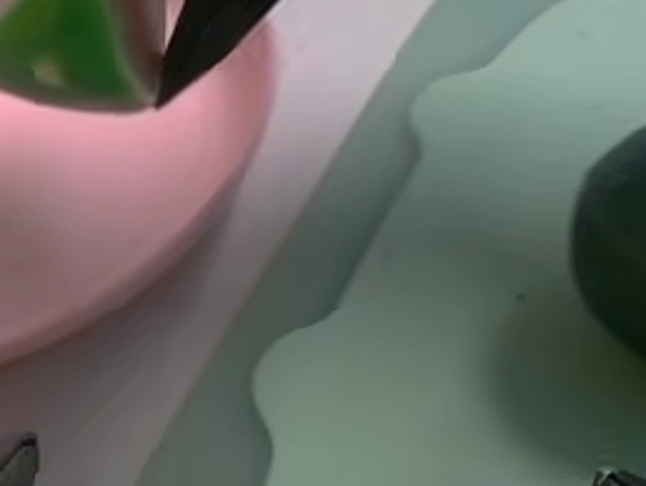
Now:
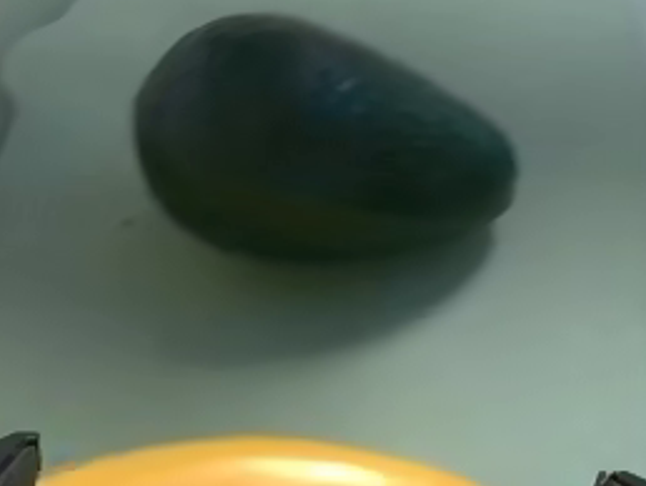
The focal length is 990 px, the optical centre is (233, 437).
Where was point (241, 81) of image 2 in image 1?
out of view
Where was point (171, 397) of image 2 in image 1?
out of view
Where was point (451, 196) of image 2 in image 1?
out of view
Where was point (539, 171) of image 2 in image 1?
out of view
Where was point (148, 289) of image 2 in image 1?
[530, 372]
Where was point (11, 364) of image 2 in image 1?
[368, 416]
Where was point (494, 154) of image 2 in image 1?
out of view
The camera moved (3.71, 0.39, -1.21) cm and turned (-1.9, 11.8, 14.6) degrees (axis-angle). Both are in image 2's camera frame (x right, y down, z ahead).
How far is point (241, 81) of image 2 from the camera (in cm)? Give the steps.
In image 1: out of view, so can't triangulate
Estimated depth ≈ 21.4 cm
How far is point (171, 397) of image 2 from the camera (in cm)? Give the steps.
In image 1: out of view, so can't triangulate
Estimated depth ≈ 24.5 cm
